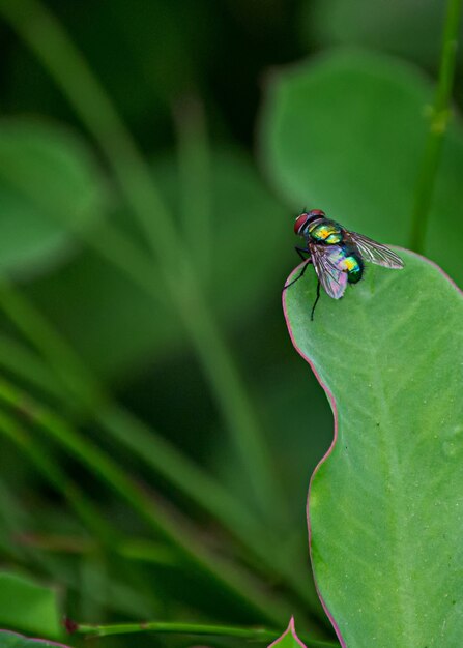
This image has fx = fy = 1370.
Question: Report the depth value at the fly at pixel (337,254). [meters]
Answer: 0.123

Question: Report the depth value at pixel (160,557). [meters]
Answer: 0.149

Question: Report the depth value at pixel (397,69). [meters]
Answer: 0.170

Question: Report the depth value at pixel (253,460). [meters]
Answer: 0.182

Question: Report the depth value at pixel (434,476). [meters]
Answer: 0.103

